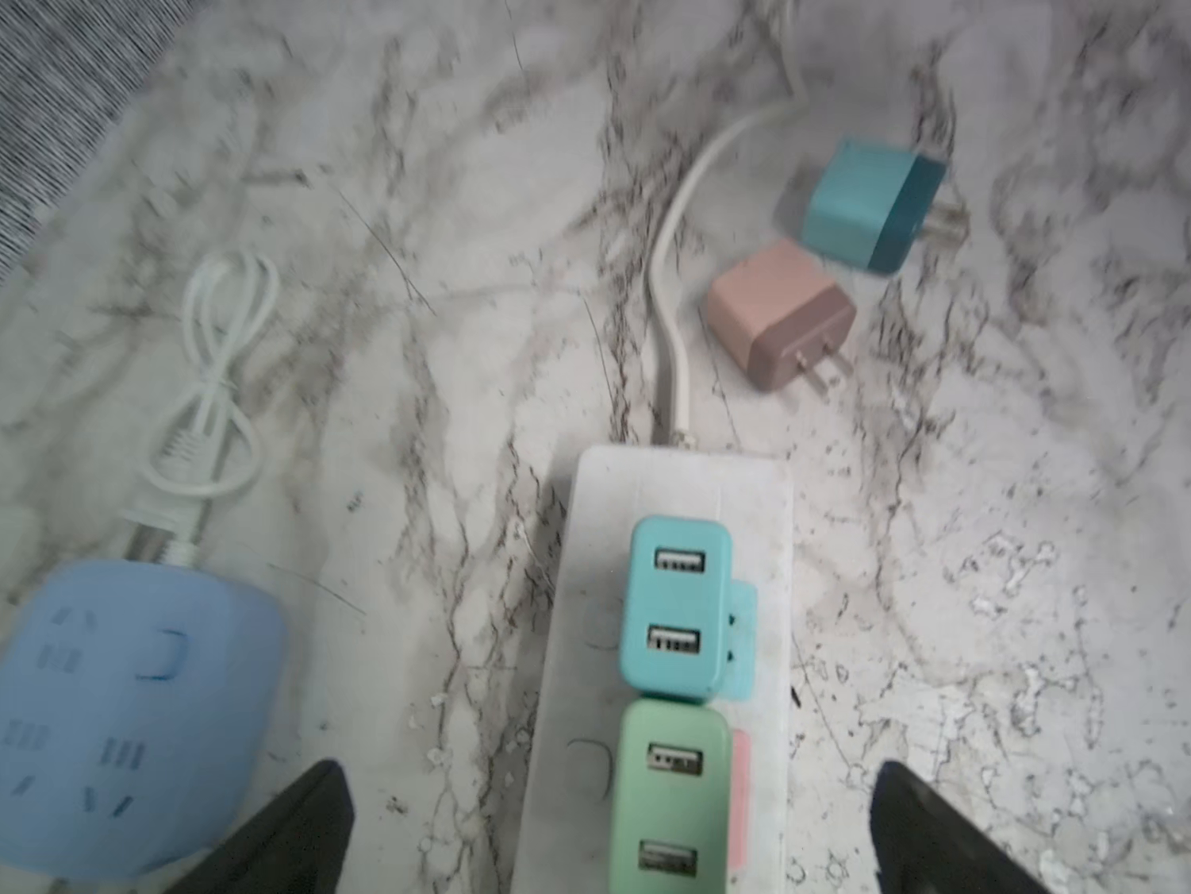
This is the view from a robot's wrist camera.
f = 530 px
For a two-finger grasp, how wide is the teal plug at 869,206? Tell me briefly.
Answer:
Width-wise, the teal plug at 869,206 comes in at 4.4 centimetres.
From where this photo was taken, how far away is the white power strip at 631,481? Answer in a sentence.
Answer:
The z-distance from the camera to the white power strip at 631,481 is 18.1 centimetres.
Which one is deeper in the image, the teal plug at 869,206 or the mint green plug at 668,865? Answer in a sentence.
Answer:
In this photo, of the mint green plug at 668,865 and the teal plug at 869,206, the more distant one is the teal plug.
